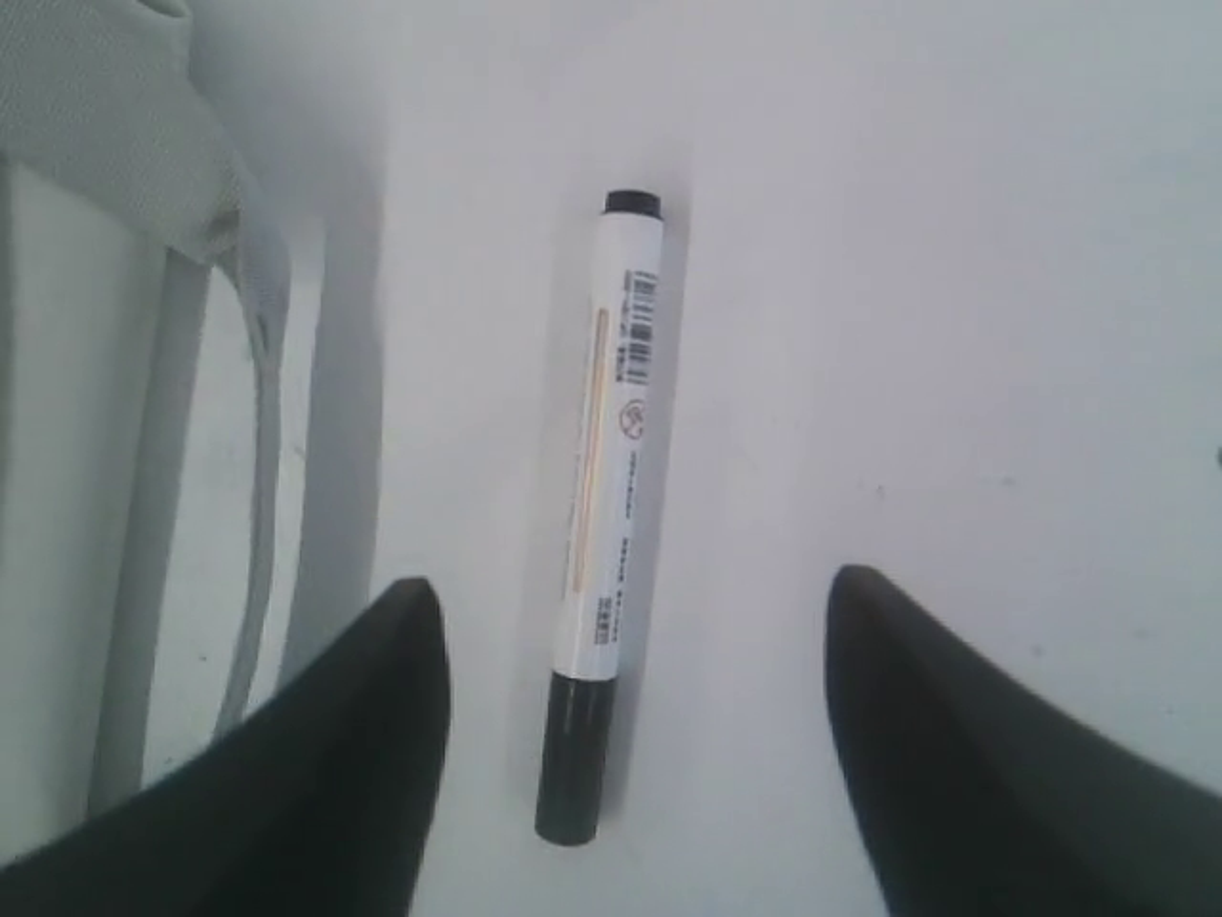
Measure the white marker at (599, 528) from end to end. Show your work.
Real size ≈ 13.8 cm
Edges: (567, 845), (635, 191)
Size in pixels = √((635 − 567)² + (845 − 191)²) = 658 px
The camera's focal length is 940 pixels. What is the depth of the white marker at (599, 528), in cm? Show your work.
Depth = focal length × real size / size in pixels = 940 × 13.8 / 658 = 19.7 cm
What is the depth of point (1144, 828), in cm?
6.4
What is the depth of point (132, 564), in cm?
23.0
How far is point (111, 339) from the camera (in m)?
0.222
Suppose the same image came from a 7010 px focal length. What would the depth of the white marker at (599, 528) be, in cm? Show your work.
Depth = focal length × real size / size in pixels = 7010 × 13.8 / 658 = 147.0 cm
